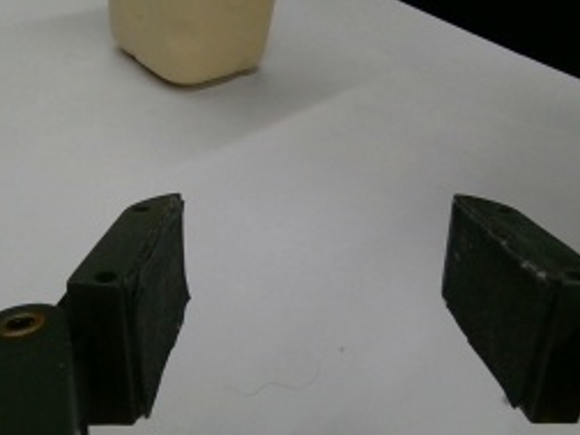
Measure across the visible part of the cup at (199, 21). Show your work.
Real size ≈ 9.8 cm
Edge pixels: (111, 21), (270, 21)
Apparent size = 270 − 111 = 159 px
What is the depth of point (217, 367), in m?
0.175
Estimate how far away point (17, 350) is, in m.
0.066
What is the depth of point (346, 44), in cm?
40.1
